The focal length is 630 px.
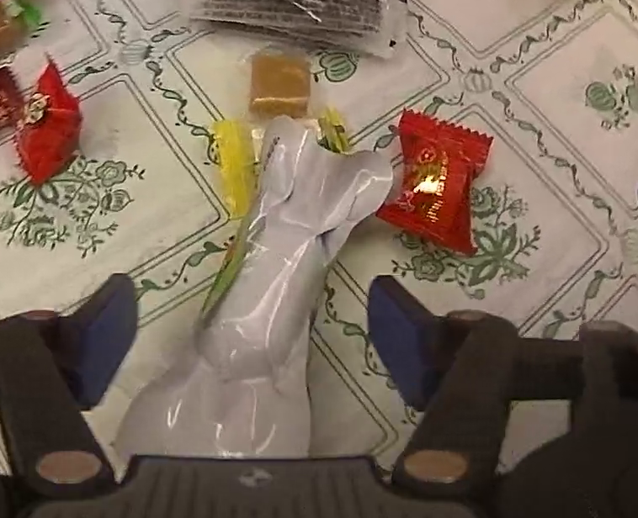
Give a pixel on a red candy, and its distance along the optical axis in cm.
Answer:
(434,180), 19.4 cm

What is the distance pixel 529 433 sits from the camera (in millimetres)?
179

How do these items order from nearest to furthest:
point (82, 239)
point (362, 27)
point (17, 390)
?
point (17, 390) → point (82, 239) → point (362, 27)

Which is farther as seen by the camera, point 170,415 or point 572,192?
point 572,192

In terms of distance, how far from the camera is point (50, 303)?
0.607 feet

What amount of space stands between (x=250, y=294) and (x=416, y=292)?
0.056 m

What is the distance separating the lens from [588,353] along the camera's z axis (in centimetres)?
9.0

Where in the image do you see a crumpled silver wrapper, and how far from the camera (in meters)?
(279, 260), 0.173 meters

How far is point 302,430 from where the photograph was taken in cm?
16.3

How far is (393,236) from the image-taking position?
205mm

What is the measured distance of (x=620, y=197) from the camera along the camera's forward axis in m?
0.217

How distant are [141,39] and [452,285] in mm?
148

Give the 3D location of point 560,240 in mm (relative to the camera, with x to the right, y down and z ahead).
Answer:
(84, -4, 208)

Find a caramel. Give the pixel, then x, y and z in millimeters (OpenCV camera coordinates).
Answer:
(279, 92), at (-13, -57, 209)

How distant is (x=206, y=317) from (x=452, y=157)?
0.309ft

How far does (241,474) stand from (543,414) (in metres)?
0.141

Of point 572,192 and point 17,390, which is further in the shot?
point 572,192

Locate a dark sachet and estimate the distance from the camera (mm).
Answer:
(295, 3), 215 mm

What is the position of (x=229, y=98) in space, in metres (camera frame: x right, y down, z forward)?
(-0.032, -0.057, 0.219)

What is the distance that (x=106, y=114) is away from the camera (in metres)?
0.213

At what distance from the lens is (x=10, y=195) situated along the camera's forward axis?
19.8 cm
